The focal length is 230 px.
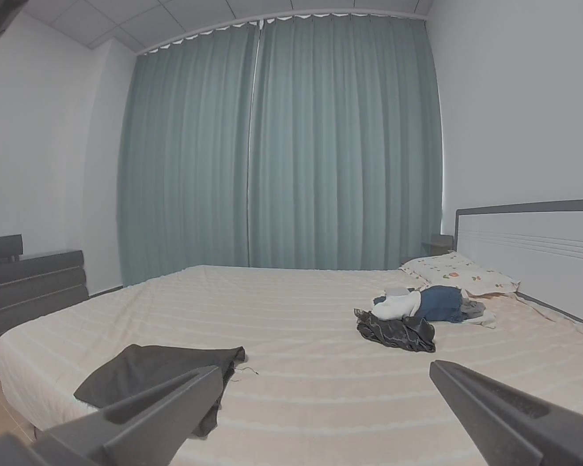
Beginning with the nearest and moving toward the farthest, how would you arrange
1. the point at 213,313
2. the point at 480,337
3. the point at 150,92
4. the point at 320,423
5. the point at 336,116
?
1. the point at 320,423
2. the point at 480,337
3. the point at 213,313
4. the point at 336,116
5. the point at 150,92

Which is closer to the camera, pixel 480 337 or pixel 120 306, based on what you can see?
pixel 480 337

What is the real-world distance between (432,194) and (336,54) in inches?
61.96

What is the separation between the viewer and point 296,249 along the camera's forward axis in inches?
77.84

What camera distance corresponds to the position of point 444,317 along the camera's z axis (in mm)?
635

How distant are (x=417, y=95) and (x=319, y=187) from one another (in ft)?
4.07

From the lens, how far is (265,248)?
2.03 m

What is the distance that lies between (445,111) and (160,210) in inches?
109.75

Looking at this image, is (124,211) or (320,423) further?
(124,211)

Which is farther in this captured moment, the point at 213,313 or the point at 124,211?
the point at 124,211

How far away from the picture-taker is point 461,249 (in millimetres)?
1342

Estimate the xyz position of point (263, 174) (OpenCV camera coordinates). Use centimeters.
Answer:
(-24.9, -51.1, 199.9)

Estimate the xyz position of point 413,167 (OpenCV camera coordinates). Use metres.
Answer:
(1.025, -0.575, 1.761)

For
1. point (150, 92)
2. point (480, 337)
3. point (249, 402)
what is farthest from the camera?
point (150, 92)

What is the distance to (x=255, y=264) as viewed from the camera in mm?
2046

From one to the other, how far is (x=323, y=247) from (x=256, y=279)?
77.8cm

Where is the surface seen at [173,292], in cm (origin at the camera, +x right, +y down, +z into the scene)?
(-58.9, 28.2, 105.9)

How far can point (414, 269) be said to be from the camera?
1293 mm

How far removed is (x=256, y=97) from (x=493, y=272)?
225.1 cm

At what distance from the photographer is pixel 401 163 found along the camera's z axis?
5.832 ft

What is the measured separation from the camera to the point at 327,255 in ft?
6.33

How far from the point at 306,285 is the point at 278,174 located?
44.35 inches

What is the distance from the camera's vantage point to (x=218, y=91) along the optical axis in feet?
6.69
